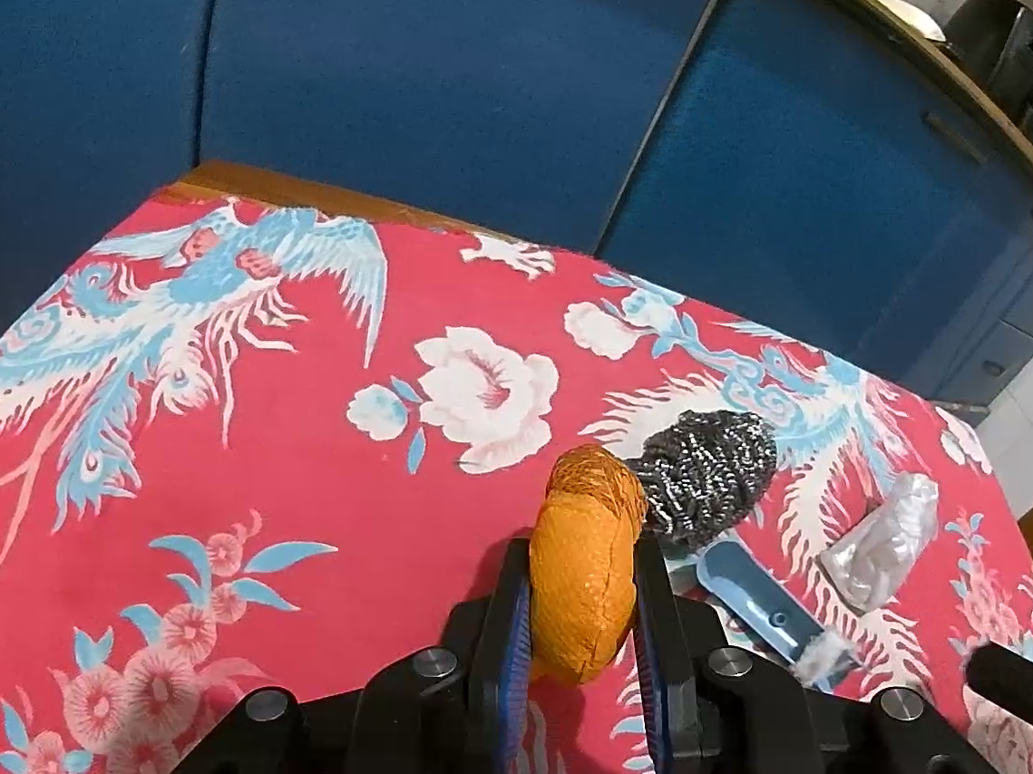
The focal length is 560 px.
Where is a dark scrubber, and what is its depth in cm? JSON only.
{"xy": [703, 470], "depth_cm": 17.4}
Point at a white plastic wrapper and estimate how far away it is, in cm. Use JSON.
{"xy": [874, 556], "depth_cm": 19.1}
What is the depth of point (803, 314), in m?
0.699
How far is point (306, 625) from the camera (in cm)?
12.9
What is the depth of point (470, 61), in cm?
35.7
